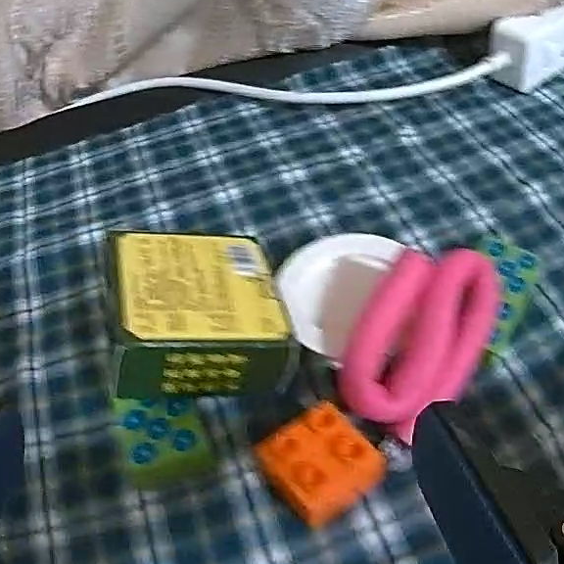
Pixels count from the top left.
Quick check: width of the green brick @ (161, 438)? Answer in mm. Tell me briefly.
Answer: It's about 32 millimetres across.
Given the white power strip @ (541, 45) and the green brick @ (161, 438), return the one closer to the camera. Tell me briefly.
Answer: It looks like the green brick is nearer.
